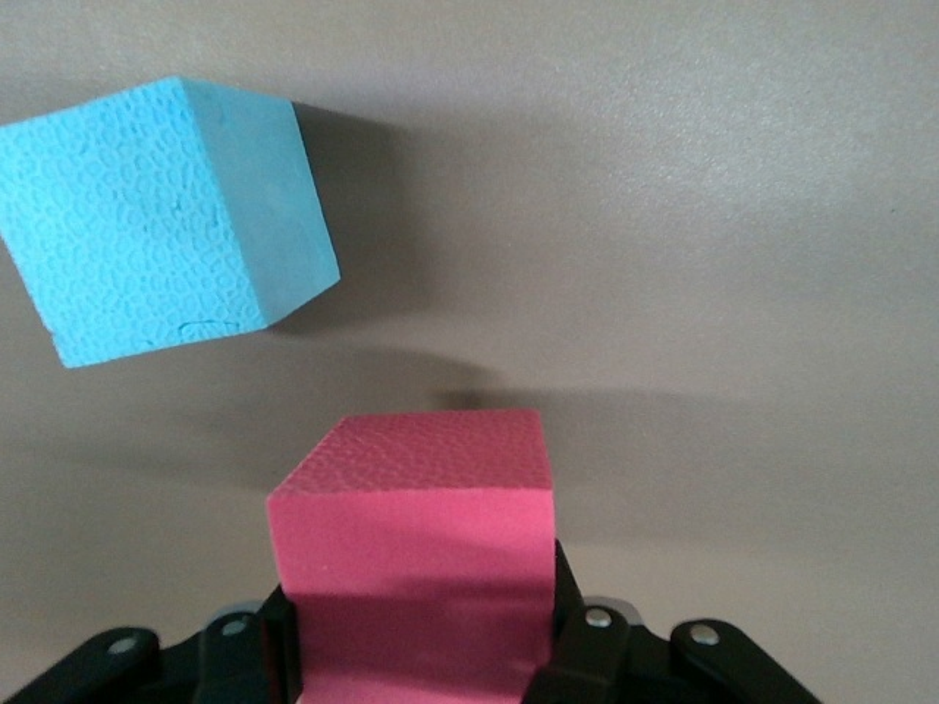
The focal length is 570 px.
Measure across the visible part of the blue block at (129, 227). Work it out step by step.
Real size ~ 8.1 cm
Opposite edges: (13, 260), (311, 176)
Apparent size = sqrt((311 - 13)**2 + (260 - 176)**2) = 310 px
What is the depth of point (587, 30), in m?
0.16
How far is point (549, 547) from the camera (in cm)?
10.8
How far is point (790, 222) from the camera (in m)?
0.18
